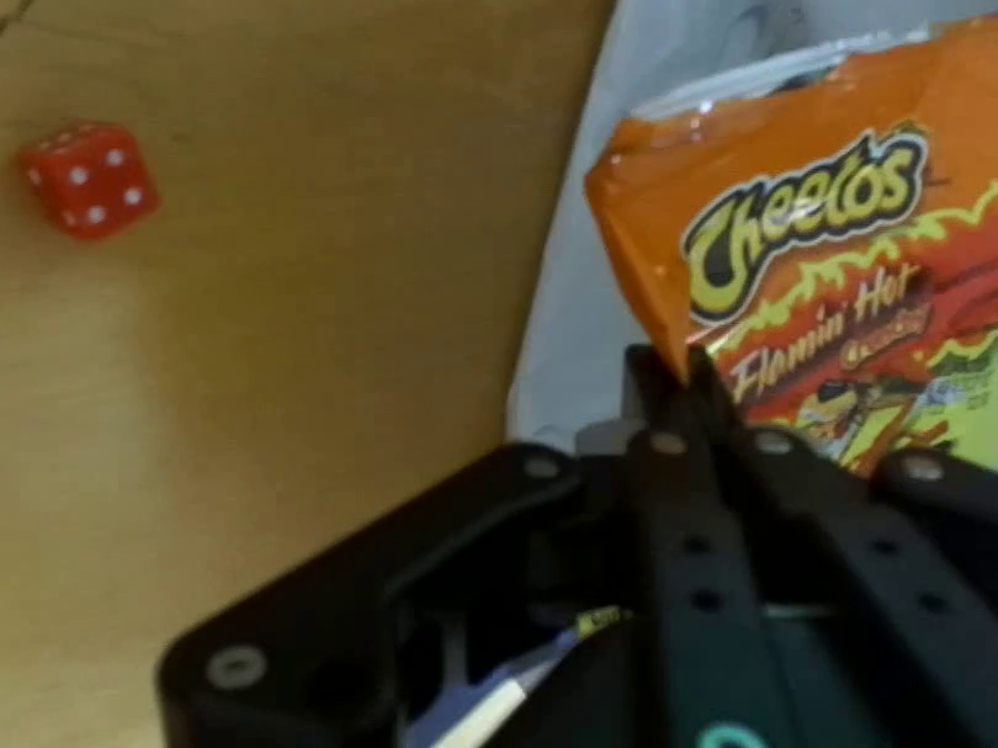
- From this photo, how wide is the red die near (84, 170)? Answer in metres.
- About 0.018m, judging by the image.
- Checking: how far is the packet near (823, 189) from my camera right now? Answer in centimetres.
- Approximately 15.0cm.
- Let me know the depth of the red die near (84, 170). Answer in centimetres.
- 15.5cm, roughly.
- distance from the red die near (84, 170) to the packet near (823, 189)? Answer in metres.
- Somewhere around 0.125m.
